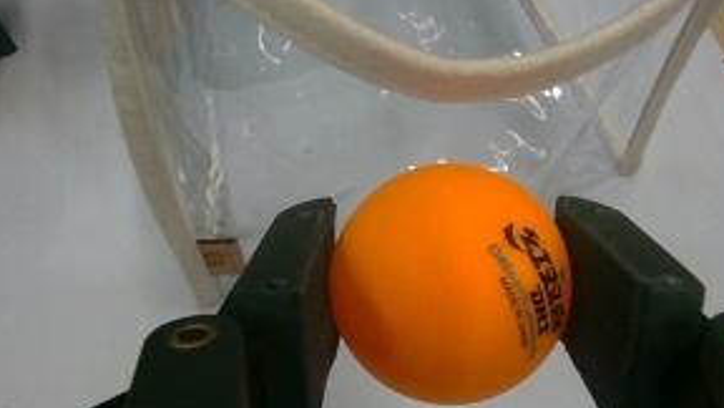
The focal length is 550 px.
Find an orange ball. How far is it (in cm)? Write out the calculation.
Location: (448, 273)
Edges: (449, 164), (449, 401)
Size in pixels = 401 − 164 = 237 px
Real size ≈ 4.0 cm
Depth = focal length × real size / size in pixels = 550 × 4.0 / 237 = 9.3 cm
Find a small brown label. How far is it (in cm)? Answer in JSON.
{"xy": [219, 250], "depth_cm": 24.3}
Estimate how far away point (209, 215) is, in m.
0.305
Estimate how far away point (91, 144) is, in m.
0.320
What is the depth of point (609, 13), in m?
0.349
